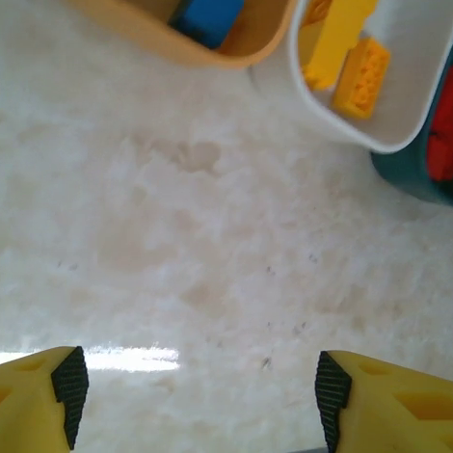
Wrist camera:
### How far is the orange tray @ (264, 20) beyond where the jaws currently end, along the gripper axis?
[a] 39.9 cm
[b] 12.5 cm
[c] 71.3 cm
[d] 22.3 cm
[d]

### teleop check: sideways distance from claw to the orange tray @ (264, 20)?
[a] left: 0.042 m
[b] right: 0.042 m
[b]

